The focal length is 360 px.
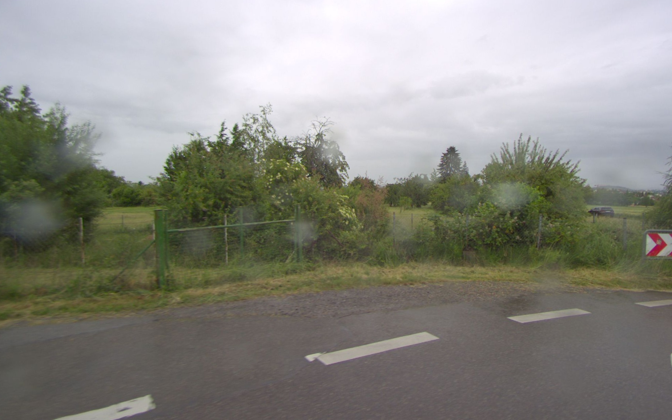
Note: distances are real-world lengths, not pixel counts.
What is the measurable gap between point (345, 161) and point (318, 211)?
3197 centimetres

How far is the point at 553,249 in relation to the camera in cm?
907

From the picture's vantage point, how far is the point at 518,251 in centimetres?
945

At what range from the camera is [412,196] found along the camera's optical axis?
71.3m

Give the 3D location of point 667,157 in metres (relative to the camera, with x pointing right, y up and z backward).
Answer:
(17.67, 2.70, -18.83)

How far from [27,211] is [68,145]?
110 inches

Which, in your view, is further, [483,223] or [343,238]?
[343,238]

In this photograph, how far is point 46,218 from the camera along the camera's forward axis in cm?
1250

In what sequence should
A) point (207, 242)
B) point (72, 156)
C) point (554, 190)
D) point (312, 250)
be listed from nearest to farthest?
point (312, 250) → point (207, 242) → point (72, 156) → point (554, 190)

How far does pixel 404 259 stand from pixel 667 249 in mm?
6036

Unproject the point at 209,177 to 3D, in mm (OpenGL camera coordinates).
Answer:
(-3980, 986, -11353)

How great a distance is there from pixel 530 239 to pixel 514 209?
0.87 meters

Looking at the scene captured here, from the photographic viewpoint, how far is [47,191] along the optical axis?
41.2 feet

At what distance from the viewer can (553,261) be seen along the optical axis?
29.5ft

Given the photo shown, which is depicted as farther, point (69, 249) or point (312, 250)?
point (69, 249)

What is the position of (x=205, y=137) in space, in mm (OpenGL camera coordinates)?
(-7558, 4052, -20975)

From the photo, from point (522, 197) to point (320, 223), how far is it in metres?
5.75

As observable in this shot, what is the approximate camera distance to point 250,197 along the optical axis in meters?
13.1

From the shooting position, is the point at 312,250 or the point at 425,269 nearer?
the point at 425,269

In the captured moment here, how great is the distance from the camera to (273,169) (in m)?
16.1

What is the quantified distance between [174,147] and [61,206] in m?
10.1

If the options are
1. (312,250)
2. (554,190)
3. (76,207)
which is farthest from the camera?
(554,190)

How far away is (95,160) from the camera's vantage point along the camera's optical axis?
45.1 ft
